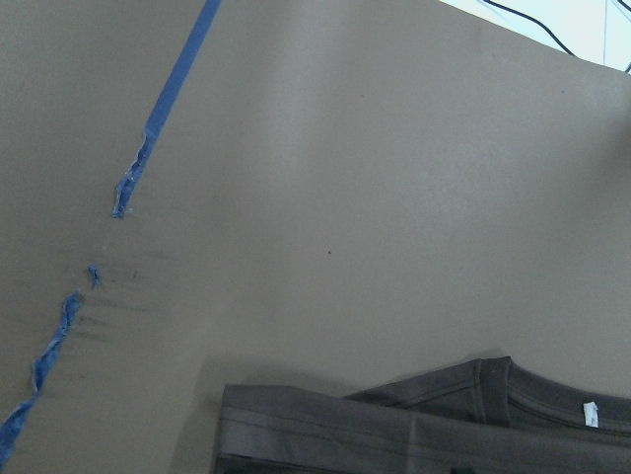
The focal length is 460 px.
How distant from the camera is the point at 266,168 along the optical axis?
11.65 inches

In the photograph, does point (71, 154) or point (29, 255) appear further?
point (71, 154)

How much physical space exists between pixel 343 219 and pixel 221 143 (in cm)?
9.2

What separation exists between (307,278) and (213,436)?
0.332 ft

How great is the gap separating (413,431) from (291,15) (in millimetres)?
294

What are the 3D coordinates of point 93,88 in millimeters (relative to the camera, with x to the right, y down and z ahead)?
(-139, -95, 286)

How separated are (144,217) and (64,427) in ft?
0.38

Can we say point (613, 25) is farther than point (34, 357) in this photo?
Yes

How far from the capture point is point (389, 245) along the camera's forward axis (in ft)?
0.98

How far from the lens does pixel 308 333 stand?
27.0 cm

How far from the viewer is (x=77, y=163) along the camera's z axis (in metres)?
0.27

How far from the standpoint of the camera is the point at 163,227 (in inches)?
10.62

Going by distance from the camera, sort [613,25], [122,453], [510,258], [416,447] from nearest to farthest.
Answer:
1. [122,453]
2. [416,447]
3. [510,258]
4. [613,25]

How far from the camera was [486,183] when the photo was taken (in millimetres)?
330

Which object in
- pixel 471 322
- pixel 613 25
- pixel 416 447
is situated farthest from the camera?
pixel 613 25

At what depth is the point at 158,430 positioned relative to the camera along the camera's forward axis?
0.24 metres

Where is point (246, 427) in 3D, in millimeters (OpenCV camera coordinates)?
(-36, 98, 240)

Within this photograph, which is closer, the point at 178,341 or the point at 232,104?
the point at 178,341

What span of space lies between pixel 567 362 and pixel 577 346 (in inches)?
0.58

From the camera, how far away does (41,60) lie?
0.934ft

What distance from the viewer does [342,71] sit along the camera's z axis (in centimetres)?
33.2

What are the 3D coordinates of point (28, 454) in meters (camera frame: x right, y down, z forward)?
(-0.141, 0.105, 0.222)

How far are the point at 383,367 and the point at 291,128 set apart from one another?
0.17 metres
